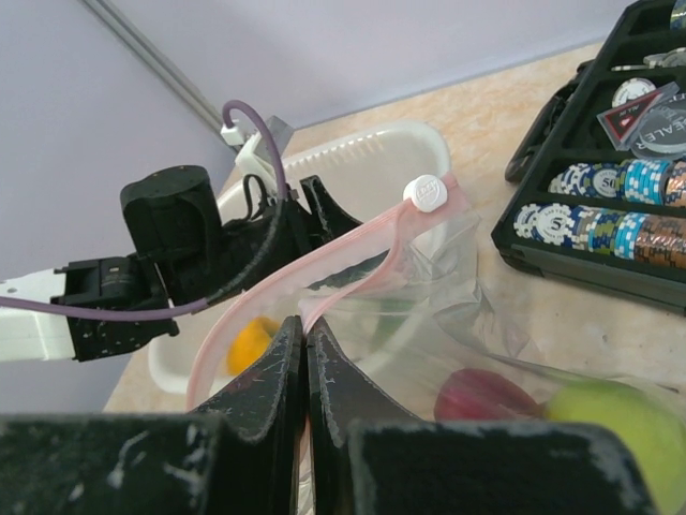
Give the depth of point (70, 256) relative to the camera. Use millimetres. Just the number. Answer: 783
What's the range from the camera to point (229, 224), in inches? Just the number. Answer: 14.7
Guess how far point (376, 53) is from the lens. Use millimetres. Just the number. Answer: 752
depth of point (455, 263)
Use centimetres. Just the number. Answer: 45.6
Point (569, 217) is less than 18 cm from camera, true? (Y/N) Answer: N
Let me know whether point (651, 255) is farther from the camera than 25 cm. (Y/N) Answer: Y
